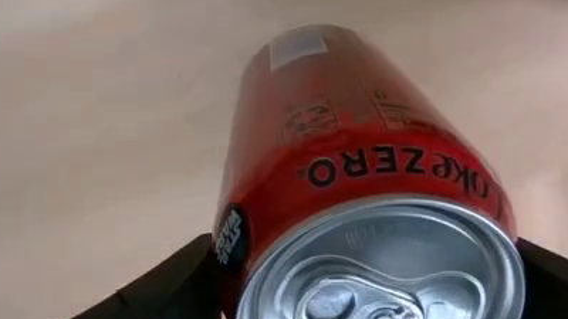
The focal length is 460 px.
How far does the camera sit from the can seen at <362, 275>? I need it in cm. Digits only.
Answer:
8.3
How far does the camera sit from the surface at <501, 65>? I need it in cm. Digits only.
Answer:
20.8
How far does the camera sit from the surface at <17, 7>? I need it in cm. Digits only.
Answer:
21.1
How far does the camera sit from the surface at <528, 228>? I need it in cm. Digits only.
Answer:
27.6
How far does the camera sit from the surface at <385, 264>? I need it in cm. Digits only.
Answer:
8.2
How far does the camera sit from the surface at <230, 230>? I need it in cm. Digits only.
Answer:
8.7
